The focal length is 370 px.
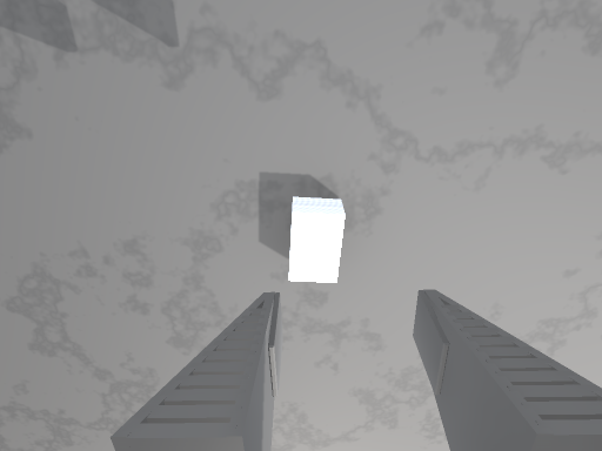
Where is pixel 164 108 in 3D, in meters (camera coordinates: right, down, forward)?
(-0.067, -0.057, 0.181)

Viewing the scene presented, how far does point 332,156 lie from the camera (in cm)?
19.2

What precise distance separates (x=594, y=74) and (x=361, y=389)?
234 mm

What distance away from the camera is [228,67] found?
17.3cm

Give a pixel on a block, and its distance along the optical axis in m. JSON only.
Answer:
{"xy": [315, 240], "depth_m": 0.188}

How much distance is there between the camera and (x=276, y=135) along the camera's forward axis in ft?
0.614

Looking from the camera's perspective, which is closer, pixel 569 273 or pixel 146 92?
pixel 146 92

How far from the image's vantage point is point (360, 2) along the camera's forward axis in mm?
161

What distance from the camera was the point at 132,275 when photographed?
22.4 centimetres

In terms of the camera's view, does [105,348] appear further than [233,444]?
Yes

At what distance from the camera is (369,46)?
0.169 metres

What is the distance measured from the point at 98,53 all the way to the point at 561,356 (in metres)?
0.334

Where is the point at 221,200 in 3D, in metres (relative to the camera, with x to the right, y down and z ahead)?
(-0.044, -0.014, 0.203)

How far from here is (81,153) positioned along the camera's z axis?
19.1 cm

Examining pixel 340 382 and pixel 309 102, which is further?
pixel 340 382

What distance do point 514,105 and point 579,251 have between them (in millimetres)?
103

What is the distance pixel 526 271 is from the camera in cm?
22.5

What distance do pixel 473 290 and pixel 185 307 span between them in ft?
0.598
